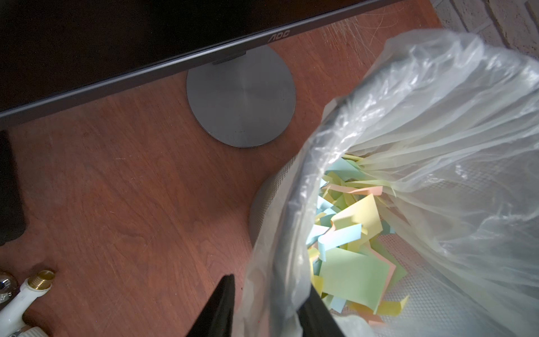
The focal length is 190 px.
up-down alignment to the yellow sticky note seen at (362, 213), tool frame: down 5.5 cm
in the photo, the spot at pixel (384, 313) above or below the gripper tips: below
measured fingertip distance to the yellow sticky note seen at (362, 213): 17.1 cm
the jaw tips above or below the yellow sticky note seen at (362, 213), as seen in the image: below
